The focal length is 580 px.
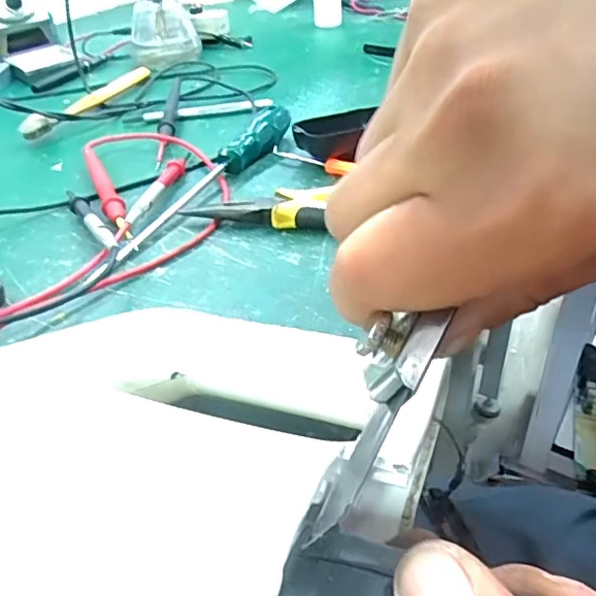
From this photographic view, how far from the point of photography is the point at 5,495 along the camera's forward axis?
0.185m

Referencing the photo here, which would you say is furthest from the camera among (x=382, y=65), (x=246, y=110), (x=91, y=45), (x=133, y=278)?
(x=91, y=45)

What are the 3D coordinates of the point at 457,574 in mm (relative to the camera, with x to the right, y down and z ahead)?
(32, 55, 116)

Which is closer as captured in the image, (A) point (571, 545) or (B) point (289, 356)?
(B) point (289, 356)

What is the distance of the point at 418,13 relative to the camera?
0.139 meters

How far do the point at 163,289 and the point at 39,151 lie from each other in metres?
0.264

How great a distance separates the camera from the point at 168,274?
1.067 feet

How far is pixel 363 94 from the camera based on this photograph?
558 millimetres

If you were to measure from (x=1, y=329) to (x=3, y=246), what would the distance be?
0.097m

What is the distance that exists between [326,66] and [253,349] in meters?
0.490

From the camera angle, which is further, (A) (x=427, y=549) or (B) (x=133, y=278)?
(B) (x=133, y=278)

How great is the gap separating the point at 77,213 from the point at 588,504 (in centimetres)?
42.1

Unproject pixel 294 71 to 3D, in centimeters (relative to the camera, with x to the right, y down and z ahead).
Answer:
(-0.4, -24.1, 61.6)

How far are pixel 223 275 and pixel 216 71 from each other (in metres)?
0.403

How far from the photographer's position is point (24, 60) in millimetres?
693

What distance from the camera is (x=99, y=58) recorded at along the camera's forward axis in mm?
722

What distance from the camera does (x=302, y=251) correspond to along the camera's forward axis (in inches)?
13.19

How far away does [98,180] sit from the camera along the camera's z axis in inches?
15.92

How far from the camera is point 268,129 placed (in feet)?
1.435

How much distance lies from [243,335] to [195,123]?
34.6 cm

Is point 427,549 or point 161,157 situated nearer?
point 427,549

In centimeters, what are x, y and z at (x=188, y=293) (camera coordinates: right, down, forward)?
(-5.9, -0.2, 31.0)

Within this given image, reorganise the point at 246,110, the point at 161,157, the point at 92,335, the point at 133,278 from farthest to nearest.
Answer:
the point at 246,110 > the point at 161,157 > the point at 133,278 > the point at 92,335
